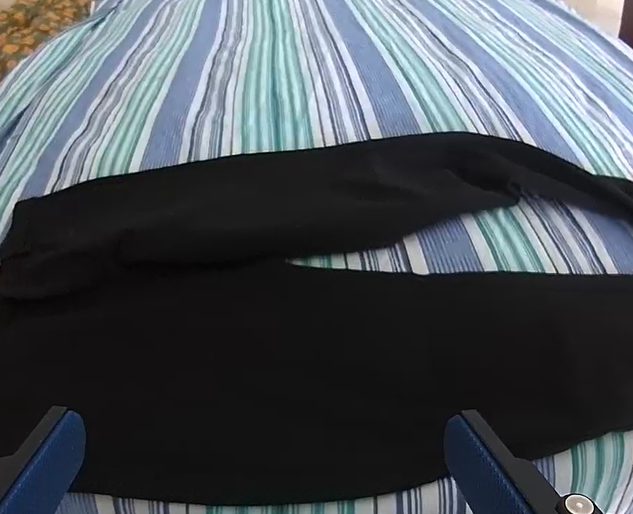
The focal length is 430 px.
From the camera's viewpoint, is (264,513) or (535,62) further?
(535,62)

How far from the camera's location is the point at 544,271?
362mm

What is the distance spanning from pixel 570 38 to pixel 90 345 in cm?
103.8

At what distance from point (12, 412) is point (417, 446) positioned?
32.5 centimetres

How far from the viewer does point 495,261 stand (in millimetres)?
376

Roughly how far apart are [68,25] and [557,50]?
4.122 feet

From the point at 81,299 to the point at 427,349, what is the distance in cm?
31.8

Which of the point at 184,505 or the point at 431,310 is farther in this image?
the point at 431,310

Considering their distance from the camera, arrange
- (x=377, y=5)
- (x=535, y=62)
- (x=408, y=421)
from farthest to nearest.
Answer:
(x=377, y=5) > (x=535, y=62) > (x=408, y=421)

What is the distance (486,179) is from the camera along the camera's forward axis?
0.447 metres

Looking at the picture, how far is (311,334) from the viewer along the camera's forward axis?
0.330m

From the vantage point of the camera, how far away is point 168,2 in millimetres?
1106

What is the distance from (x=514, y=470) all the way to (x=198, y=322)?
0.301 meters

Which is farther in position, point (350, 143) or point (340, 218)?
point (350, 143)

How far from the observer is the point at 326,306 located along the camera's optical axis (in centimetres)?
34.7

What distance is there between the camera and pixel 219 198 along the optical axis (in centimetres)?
43.9

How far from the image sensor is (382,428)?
10.69 inches

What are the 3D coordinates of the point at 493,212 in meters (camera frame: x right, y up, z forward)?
(0.183, 0.047, 0.419)

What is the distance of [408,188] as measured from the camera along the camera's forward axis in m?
0.435

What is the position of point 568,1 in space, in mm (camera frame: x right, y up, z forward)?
(1825, 1799, 2266)

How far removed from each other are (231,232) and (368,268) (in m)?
0.126

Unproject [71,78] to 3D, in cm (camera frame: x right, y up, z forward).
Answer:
(-50.0, 38.8, 74.9)

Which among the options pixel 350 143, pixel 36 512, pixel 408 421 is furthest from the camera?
pixel 350 143
